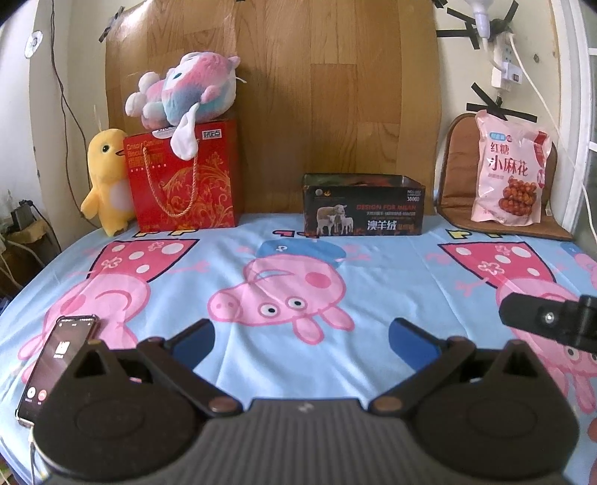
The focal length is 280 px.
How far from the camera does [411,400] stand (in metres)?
0.06

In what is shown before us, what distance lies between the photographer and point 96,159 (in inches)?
15.47

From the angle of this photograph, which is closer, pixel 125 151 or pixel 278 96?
pixel 125 151

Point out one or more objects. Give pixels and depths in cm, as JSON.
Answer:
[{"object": "wooden board", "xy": [298, 93], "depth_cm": 45.9}, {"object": "blue cartoon-pig sheet", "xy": [284, 276], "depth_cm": 33.4}, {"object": "brown seat cushion", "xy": [459, 168], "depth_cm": 50.8}]

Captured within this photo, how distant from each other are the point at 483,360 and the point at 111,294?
0.39m

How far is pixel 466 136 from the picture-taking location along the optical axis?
1.548ft

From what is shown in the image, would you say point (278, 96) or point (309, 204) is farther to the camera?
point (278, 96)

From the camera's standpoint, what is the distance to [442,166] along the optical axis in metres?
0.52

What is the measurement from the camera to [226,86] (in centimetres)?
37.8

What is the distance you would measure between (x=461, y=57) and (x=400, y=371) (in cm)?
60.0

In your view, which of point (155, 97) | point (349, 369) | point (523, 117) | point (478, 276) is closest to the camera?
point (349, 369)

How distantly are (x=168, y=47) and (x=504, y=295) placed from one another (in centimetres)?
72.3

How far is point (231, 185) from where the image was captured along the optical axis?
1.474ft

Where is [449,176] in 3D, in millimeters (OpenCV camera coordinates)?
(310, -171, 523)

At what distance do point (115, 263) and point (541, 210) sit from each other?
0.88 meters

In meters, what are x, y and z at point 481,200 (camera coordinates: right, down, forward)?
(0.358, -0.113, 0.473)

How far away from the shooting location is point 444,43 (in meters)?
0.39

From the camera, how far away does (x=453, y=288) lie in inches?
11.76
